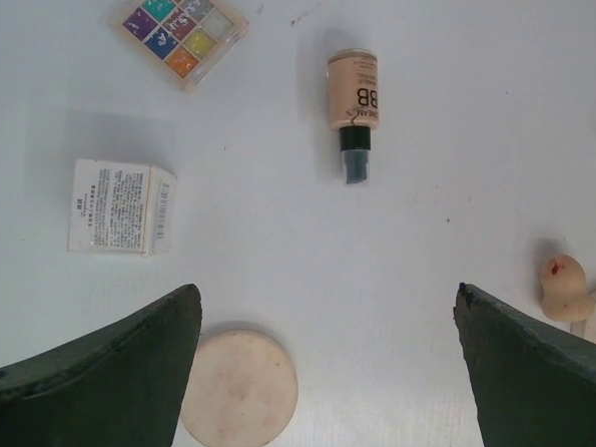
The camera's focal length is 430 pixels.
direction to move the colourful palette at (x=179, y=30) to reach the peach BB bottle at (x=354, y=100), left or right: right
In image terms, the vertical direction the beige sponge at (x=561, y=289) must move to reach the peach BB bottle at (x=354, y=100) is up.
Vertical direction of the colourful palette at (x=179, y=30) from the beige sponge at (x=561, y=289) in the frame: up
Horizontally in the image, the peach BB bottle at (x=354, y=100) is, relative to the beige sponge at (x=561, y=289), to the left.
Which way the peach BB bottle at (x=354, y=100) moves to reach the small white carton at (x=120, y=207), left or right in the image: left.
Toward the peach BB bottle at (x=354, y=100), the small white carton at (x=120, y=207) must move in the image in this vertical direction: up.
